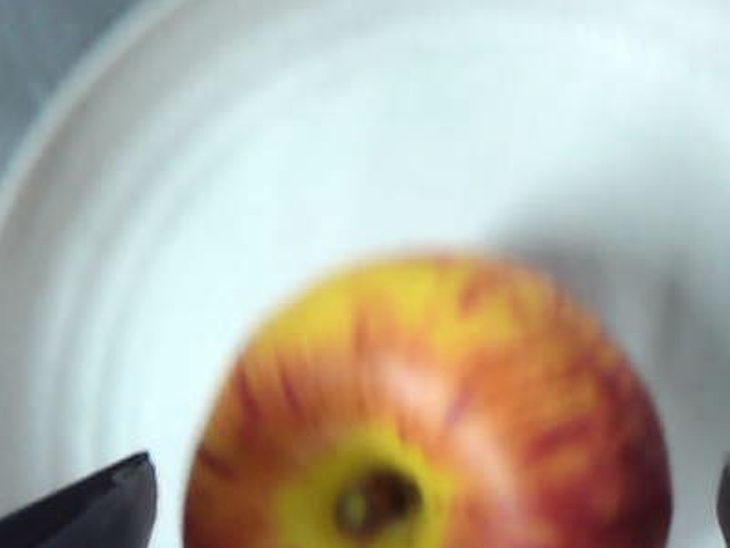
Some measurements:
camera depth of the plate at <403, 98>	16.7cm
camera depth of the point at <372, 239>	17.3cm
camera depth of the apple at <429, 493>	10.2cm
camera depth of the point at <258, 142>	17.4cm
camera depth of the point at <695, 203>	14.9cm
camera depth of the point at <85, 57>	20.2cm
